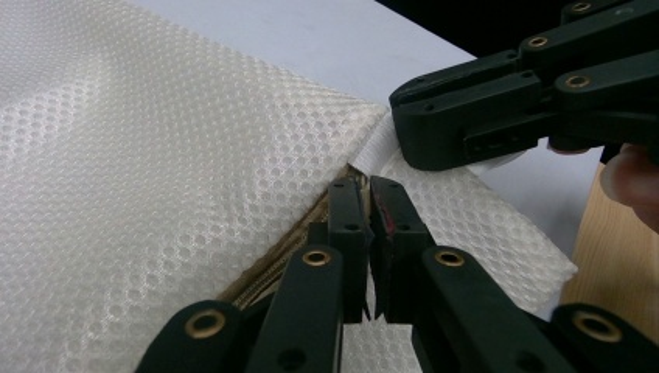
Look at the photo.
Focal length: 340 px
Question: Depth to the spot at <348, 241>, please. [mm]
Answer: Depth: 75 mm.

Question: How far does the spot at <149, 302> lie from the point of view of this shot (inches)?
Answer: 3.5 in from the camera.

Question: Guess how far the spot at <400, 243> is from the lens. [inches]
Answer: Estimated at 2.9 in.

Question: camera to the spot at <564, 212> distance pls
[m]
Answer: The depth is 0.200 m.

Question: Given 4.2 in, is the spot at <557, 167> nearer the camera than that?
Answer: no

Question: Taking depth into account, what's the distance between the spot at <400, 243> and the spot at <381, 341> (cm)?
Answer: ~4.3 cm

